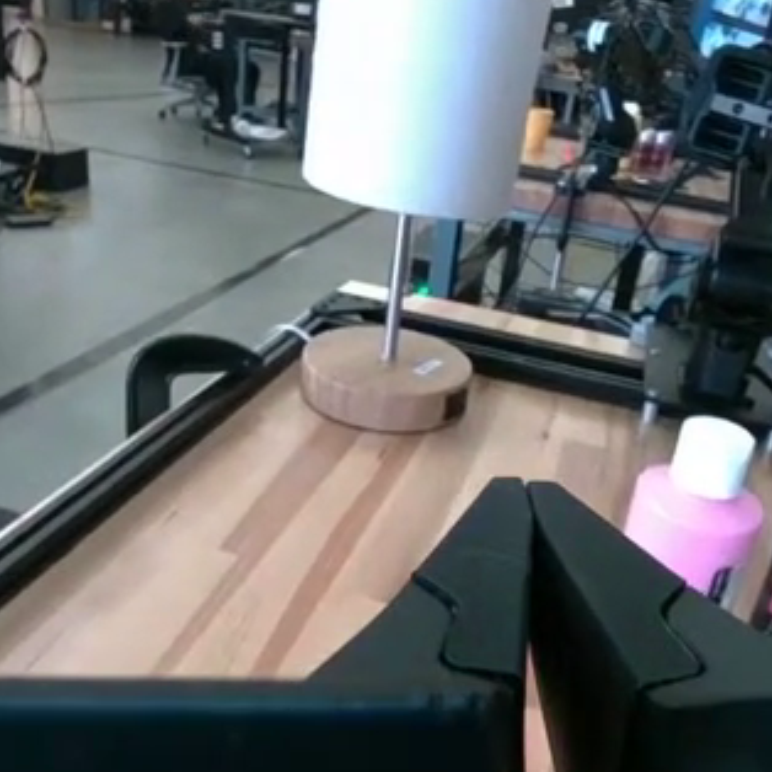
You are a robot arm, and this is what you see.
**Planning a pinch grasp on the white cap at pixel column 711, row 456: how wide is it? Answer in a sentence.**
It measures about 2.6 centimetres.

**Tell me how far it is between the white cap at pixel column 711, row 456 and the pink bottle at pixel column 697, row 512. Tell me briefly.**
Estimated: 2.2 centimetres.

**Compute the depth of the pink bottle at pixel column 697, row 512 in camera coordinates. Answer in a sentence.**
Its depth is about 29.5 centimetres.

